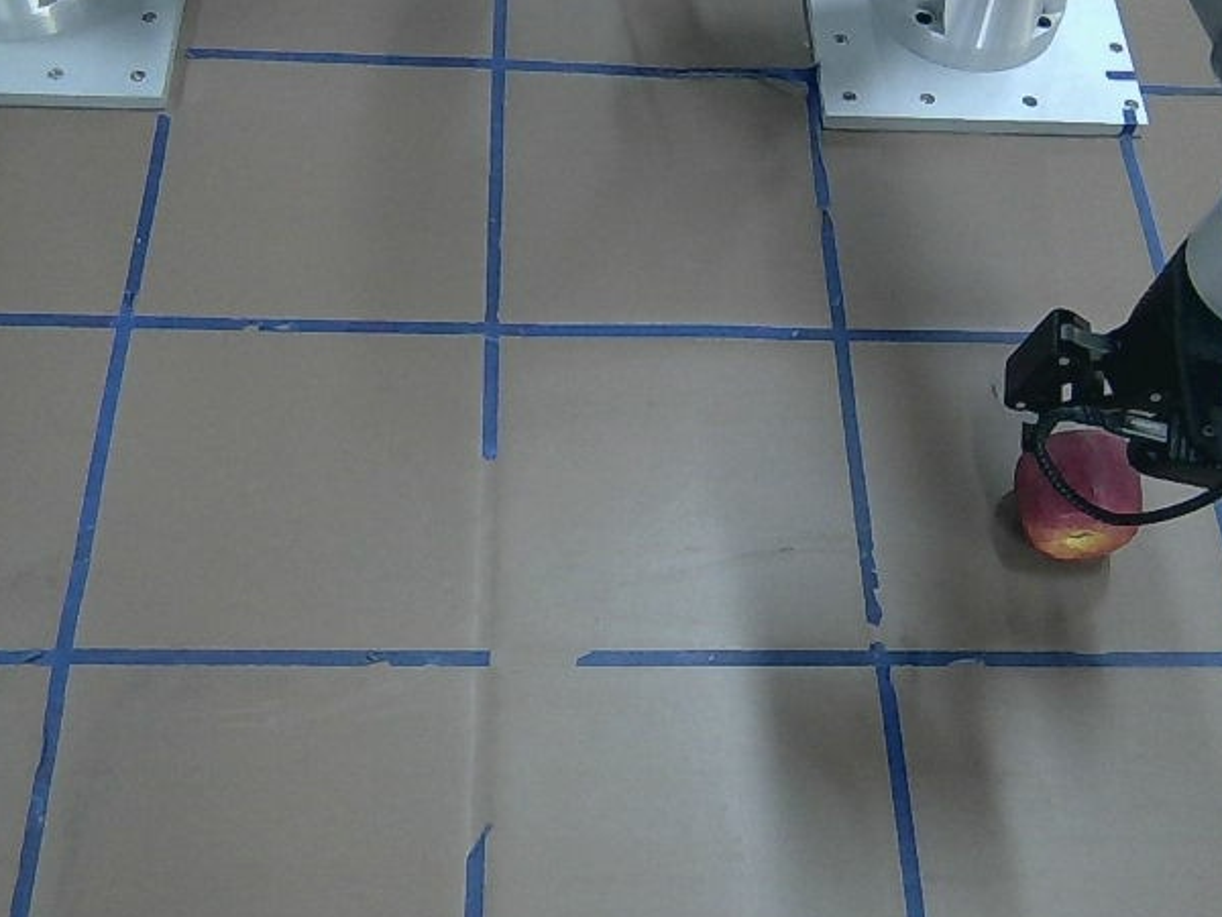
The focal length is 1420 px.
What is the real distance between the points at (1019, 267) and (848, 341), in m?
0.149
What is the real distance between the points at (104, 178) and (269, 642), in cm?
39.1
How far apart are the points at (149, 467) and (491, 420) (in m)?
0.220
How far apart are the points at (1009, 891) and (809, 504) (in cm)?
26.2
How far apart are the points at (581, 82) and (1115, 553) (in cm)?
52.2
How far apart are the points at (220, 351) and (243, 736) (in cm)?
26.8
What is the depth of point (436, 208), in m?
1.018
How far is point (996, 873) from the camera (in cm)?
80.1
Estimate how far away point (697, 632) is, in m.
0.865
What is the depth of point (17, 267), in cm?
98.4
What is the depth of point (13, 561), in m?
0.870
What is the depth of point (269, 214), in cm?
101.0
